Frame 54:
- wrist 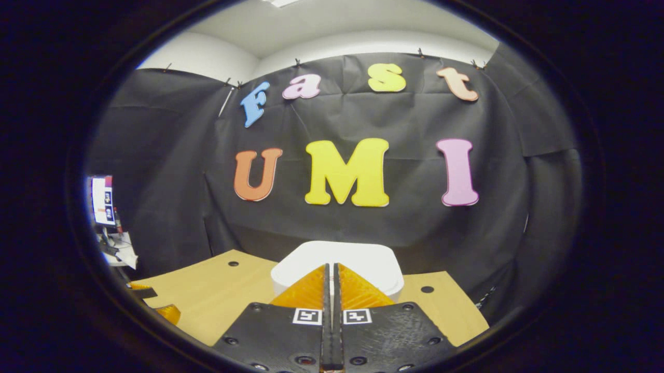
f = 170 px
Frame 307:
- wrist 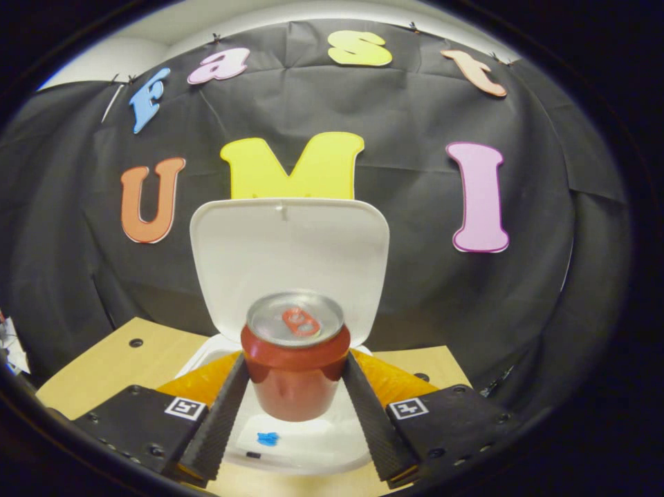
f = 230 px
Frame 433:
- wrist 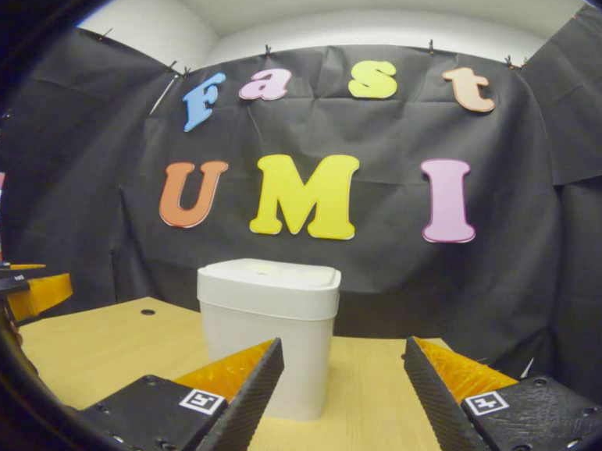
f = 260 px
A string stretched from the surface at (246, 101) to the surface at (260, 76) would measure 18.1 cm.
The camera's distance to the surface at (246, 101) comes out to 93.7 cm.
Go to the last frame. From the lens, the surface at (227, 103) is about 96.5 cm away.
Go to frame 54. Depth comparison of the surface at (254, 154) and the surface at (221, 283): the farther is the surface at (254, 154).
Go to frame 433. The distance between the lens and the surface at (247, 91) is 95.1 cm.
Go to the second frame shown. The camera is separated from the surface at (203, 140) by 46.9 cm.
